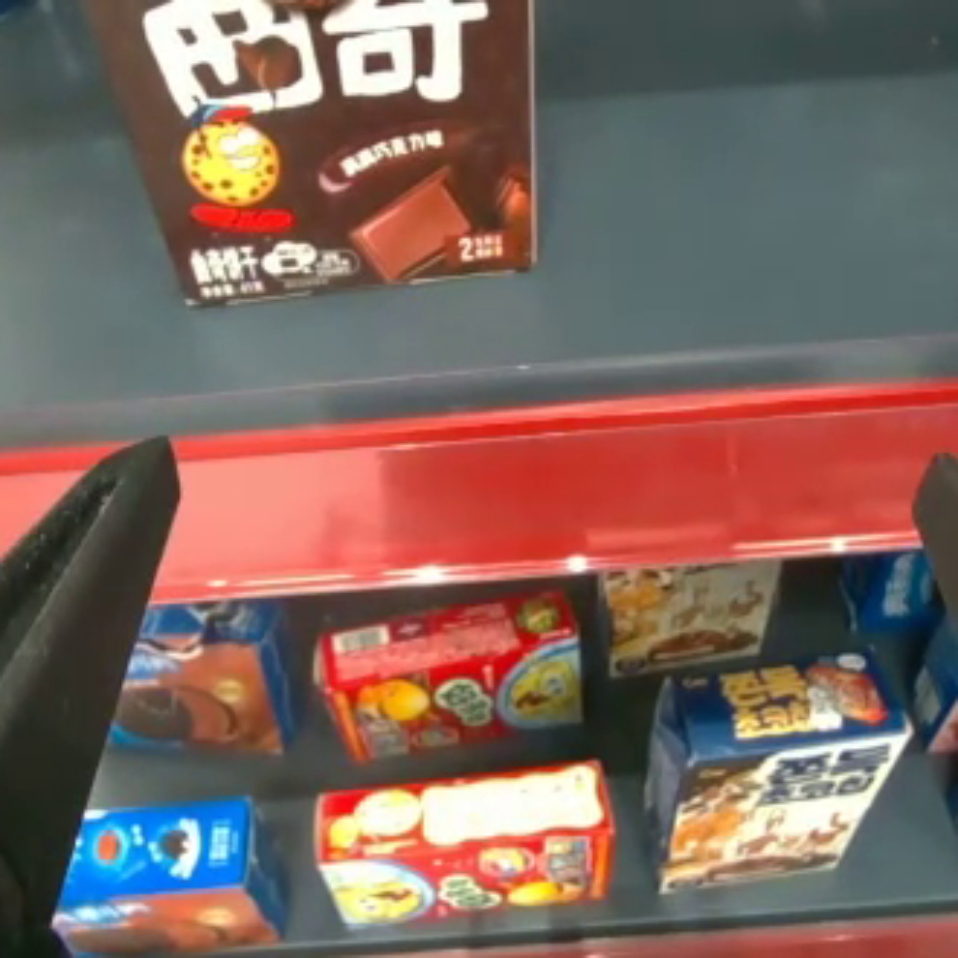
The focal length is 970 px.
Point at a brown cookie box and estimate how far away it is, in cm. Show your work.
Location: (314, 146)
Edges: (136, 154), (534, 149)
Size in pixels = √((534 − 136)² + (154 − 149)²) = 398 px
True size ≈ 9.2 cm
Depth = focal length × true size / size in pixels = 970 × 9.2 / 398 = 22.4 cm
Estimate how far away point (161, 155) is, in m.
0.22
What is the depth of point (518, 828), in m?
0.49
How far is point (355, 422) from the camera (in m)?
0.23
